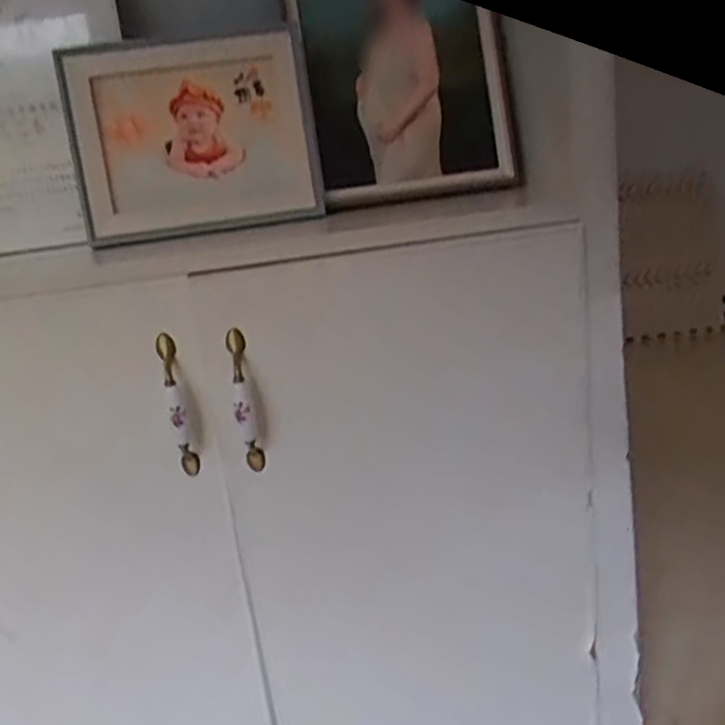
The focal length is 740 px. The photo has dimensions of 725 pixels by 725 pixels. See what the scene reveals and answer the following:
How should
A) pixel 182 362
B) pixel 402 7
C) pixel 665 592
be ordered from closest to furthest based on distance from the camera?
1. pixel 182 362
2. pixel 402 7
3. pixel 665 592

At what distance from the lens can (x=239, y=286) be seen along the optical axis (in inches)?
26.10

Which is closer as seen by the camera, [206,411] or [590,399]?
[206,411]

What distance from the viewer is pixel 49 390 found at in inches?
27.02

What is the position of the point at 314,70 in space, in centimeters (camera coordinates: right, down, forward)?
(-5.2, -31.4, 80.0)

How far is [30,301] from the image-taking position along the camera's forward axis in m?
0.652

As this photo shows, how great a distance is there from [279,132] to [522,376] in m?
0.355

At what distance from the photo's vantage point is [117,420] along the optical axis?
69.7cm

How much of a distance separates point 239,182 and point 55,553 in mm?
421

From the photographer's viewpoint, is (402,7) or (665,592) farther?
(665,592)

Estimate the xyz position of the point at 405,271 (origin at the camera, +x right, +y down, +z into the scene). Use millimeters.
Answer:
(41, -88, 718)

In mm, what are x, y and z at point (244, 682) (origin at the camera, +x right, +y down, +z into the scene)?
(-130, 352, 819)

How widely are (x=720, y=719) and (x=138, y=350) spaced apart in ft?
4.010

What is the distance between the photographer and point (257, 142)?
76.0cm

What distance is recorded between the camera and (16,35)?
764 mm

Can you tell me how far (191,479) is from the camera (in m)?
0.723

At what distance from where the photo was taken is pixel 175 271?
66.8cm

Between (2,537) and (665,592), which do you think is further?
(665,592)

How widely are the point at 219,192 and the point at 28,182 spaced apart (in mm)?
215

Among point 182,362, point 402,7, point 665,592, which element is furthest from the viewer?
point 665,592

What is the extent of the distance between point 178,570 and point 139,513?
7.6 cm

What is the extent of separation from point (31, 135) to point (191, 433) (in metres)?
0.372

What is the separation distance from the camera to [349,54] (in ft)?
2.545
